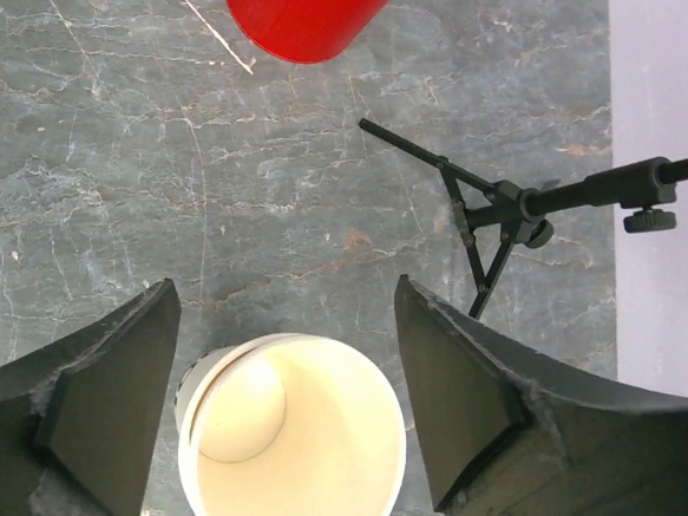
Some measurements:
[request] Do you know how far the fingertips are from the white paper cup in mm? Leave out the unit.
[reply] 172
